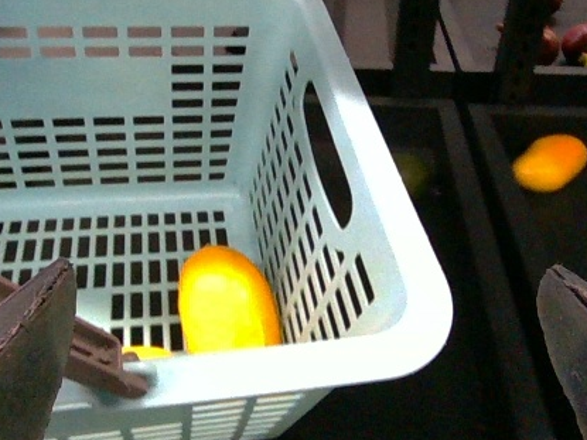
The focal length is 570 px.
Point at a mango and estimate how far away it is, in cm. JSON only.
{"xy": [228, 297], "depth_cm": 36.5}
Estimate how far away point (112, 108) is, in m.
0.427
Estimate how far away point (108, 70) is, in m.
0.406
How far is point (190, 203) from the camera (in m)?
0.480
